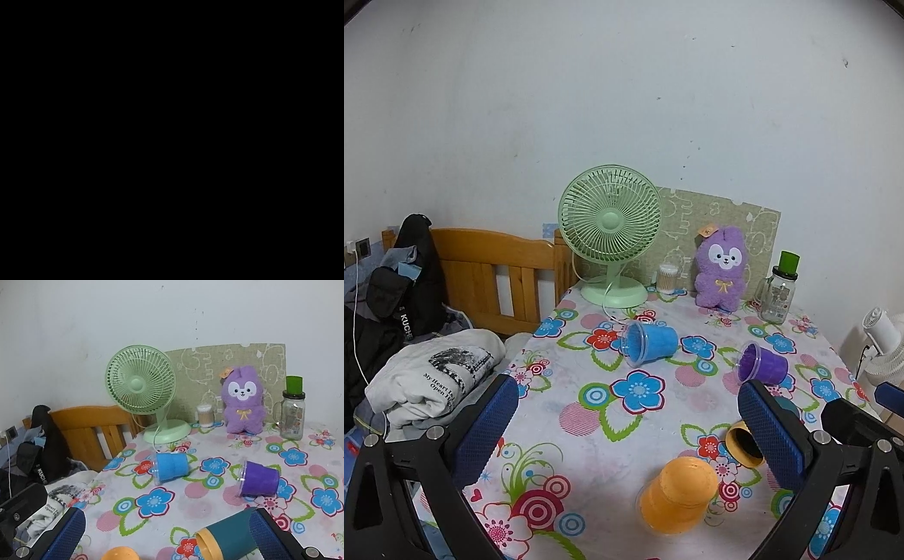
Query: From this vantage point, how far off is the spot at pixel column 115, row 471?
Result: 532 millimetres
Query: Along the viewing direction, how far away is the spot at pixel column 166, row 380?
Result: 553 millimetres
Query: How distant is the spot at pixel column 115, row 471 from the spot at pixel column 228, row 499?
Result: 326 millimetres
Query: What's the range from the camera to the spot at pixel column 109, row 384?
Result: 585 millimetres
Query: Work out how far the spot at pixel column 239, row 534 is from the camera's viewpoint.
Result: 224 millimetres
